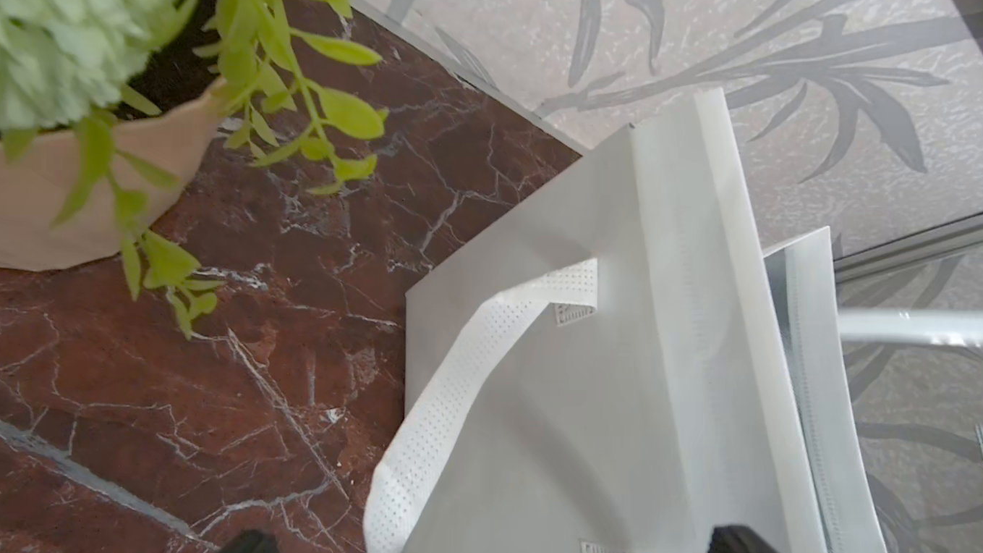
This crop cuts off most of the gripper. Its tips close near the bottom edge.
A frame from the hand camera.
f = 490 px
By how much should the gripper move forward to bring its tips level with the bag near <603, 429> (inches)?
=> 3.8 in
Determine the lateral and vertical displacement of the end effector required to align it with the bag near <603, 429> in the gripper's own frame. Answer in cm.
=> right by 4.8 cm / down by 6.1 cm
